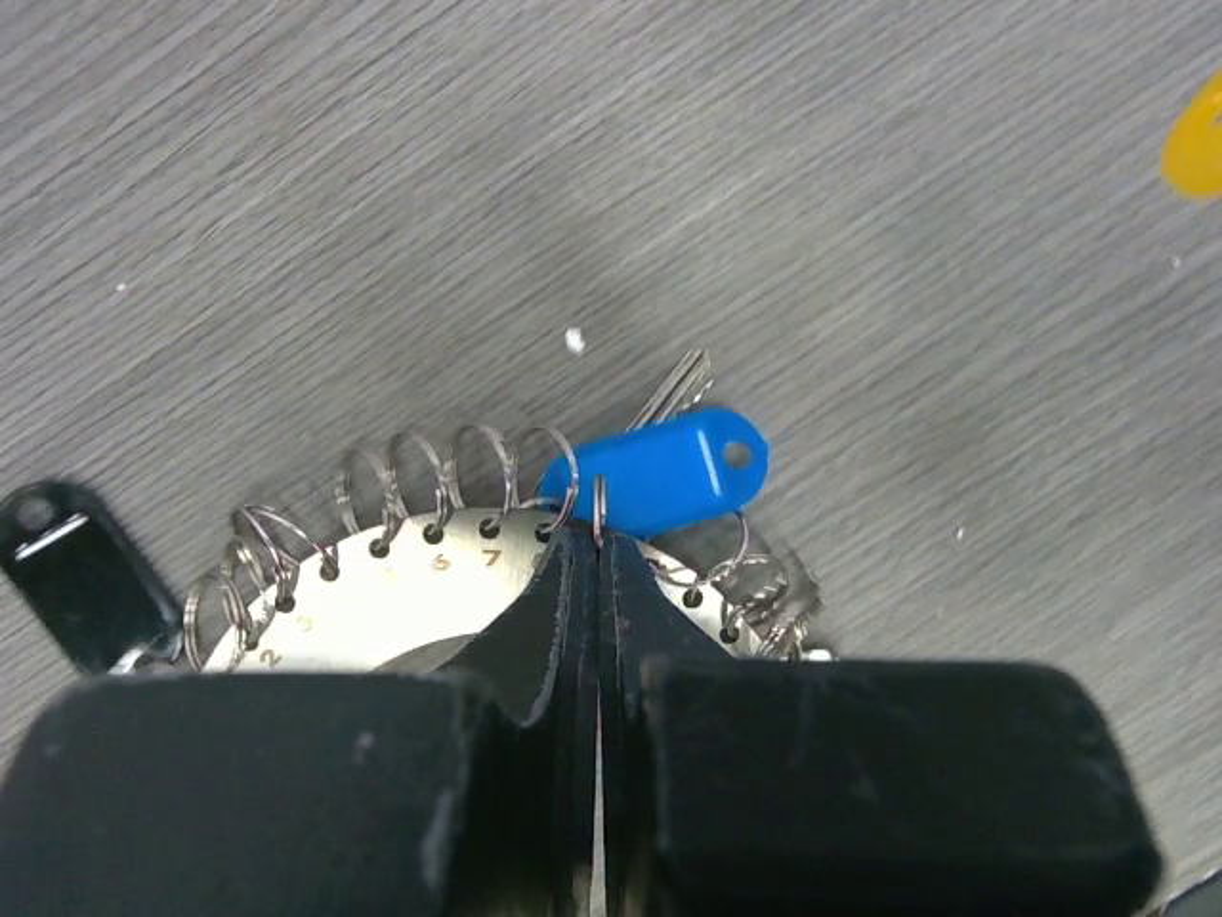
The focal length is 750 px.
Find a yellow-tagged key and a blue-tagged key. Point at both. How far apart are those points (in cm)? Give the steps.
Yellow-tagged key: at (1194, 144), depth ≈ 16.1 cm
Blue-tagged key: at (690, 469), depth ≈ 15.1 cm
Difference across the image ≈ 13.1 cm
Depth difference = 16.1 - 15.1 = 1.0 cm
Distance = √(difference across the image² + depth difference²) = √(13.1² + 1.0²) = 13.1 cm
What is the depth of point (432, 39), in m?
0.15
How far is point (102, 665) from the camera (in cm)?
16.2
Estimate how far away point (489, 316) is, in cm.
15.9
